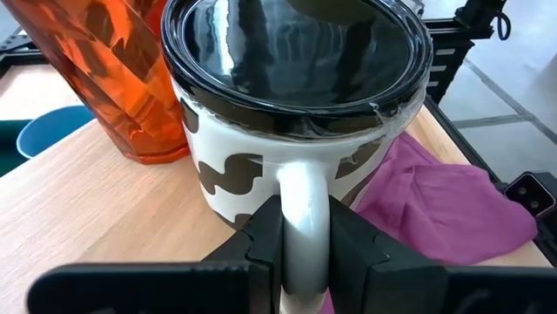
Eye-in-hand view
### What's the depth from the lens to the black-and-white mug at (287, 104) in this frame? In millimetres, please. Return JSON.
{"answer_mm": 88}

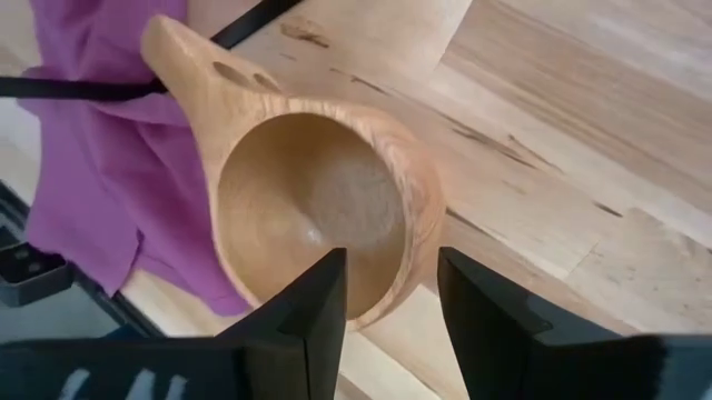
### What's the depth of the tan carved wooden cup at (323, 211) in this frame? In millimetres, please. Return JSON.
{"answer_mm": 186}

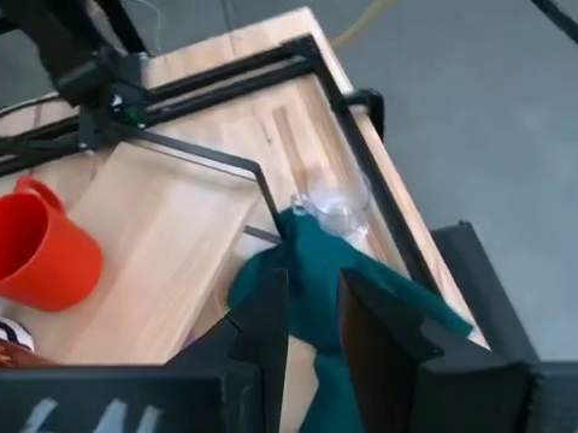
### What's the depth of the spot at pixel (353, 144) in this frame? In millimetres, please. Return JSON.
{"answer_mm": 599}

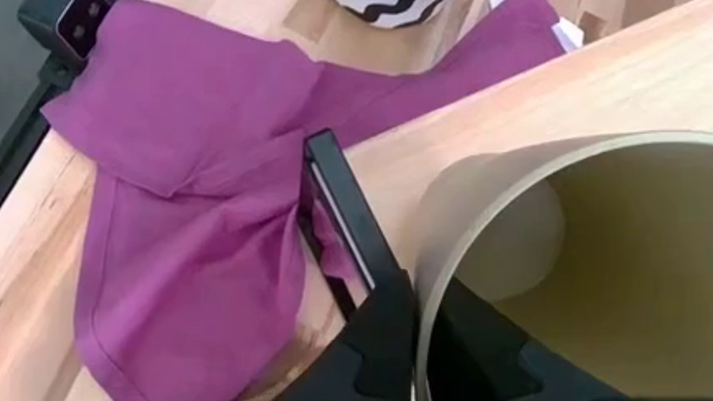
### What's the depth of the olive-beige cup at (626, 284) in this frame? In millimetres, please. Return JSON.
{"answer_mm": 147}

